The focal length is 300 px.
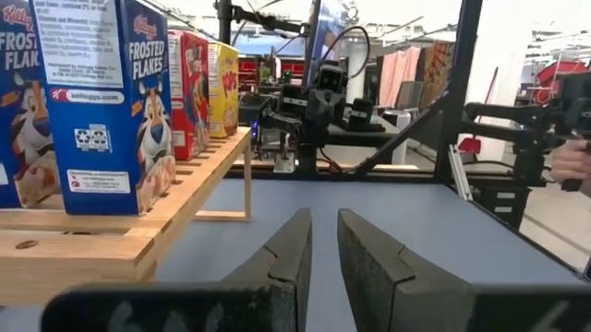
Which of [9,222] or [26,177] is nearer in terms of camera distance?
[9,222]

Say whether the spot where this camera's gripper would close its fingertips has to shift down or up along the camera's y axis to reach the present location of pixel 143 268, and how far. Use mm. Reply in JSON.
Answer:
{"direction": "down", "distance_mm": 29}

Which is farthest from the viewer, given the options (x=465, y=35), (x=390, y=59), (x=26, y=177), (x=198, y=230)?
(x=390, y=59)

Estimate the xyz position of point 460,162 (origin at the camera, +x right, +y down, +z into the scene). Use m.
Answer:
(0.400, -0.015, 0.733)

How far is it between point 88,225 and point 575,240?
10.368ft

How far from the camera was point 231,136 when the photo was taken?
428 mm

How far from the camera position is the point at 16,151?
0.168 meters

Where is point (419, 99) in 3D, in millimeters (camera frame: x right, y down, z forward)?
(1924, -1107, 4719)

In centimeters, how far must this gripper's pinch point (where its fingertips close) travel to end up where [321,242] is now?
38.5

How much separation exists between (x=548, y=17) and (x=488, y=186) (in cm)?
406.2

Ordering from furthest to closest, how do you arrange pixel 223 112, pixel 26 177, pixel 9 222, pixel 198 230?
pixel 198 230 > pixel 223 112 > pixel 26 177 > pixel 9 222

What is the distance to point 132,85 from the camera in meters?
0.159

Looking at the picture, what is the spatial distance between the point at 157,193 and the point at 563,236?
3.133 meters

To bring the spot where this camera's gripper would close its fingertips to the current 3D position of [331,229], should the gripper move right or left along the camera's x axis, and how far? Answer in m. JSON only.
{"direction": "right", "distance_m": 0.049}

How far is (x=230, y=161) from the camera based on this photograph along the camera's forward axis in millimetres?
337

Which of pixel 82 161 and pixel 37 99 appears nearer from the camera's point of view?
pixel 82 161

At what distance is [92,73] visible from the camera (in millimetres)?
145

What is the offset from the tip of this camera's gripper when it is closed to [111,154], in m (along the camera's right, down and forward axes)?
(-0.110, -0.027, 0.049)

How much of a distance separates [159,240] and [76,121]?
0.245 ft

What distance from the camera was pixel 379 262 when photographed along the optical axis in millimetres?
66

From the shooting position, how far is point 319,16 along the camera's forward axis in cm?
107.6

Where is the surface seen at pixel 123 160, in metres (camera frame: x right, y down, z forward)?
(-0.094, -0.005, 0.160)

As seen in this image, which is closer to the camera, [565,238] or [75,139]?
[75,139]

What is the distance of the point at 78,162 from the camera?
0.159 metres

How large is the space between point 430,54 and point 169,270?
5.114m

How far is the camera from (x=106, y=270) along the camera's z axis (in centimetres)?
13.3

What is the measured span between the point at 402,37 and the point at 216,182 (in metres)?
4.953
